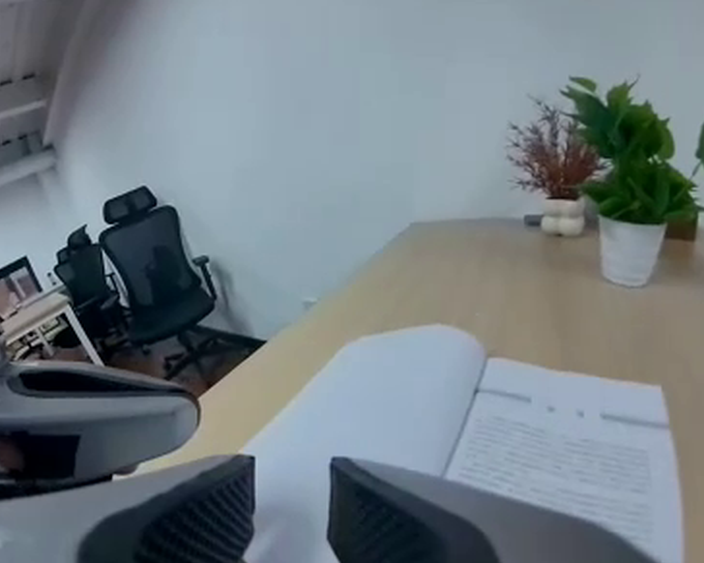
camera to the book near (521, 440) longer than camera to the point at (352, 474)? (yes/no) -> Yes
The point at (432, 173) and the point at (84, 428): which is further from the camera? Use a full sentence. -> Of the point at (432, 173) and the point at (84, 428), the more distant from the viewpoint is the point at (432, 173).
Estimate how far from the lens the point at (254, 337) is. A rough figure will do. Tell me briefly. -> The depth of the point at (254, 337) is 175 cm.
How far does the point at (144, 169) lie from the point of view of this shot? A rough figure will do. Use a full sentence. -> Relative to the camera, the point at (144, 169) sits at a depth of 159 cm.
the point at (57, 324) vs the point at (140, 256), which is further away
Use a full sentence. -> For the point at (57, 324) versus the point at (140, 256), the deeper object is the point at (57, 324).
